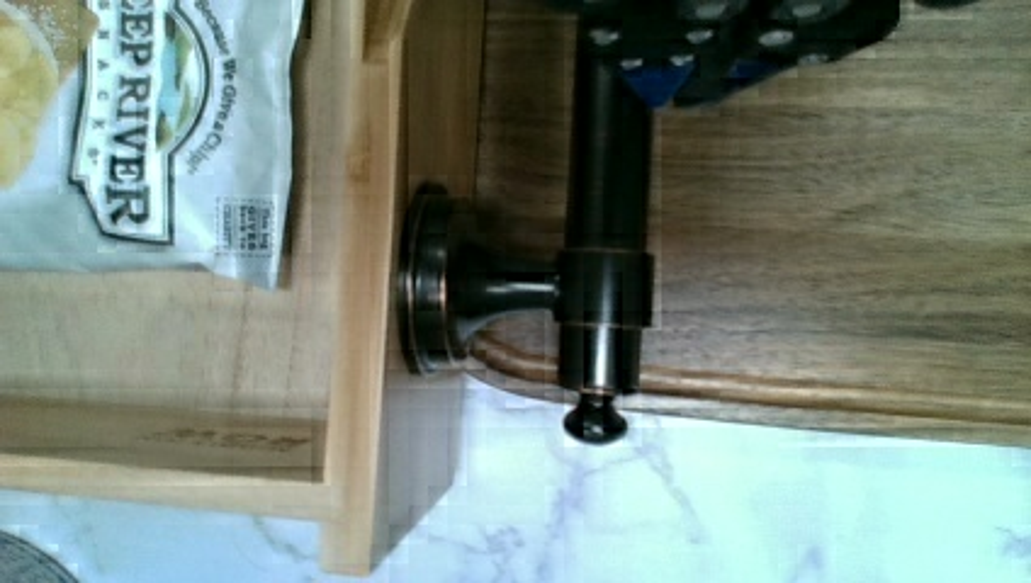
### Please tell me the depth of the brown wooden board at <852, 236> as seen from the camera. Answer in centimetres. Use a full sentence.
The brown wooden board at <852, 236> is at a depth of 24.8 cm.

